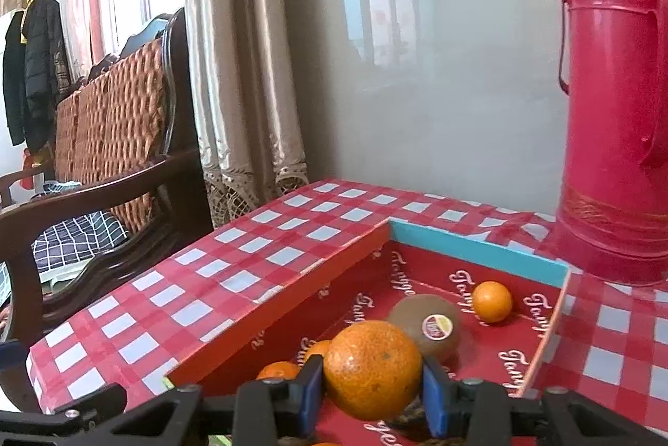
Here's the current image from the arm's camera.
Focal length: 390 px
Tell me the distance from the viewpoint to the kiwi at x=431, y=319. 25.2 cm
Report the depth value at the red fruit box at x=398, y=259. 36.5 cm
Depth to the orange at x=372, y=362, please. 11.5 cm
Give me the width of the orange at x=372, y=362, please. 3.0 cm
